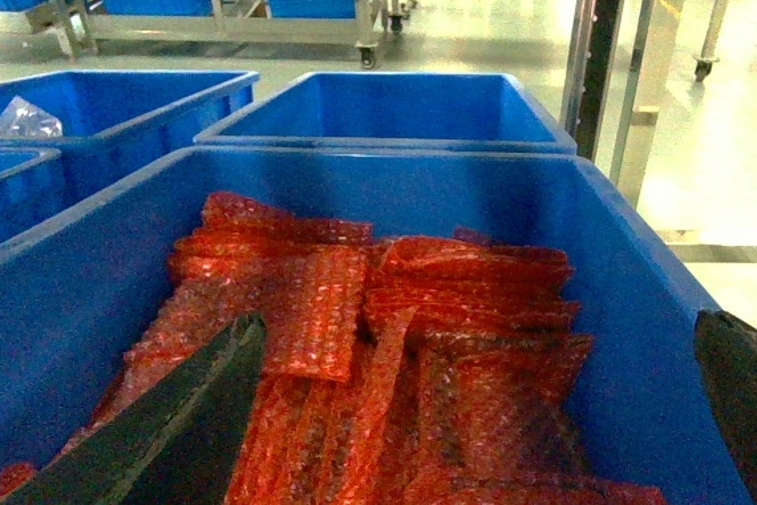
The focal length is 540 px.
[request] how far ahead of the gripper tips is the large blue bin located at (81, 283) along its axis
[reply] ~0.167 m
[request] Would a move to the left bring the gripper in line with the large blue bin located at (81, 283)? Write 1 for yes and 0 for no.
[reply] 1
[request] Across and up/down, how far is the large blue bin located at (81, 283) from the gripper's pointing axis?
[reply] 0.215 m left, 0.120 m down
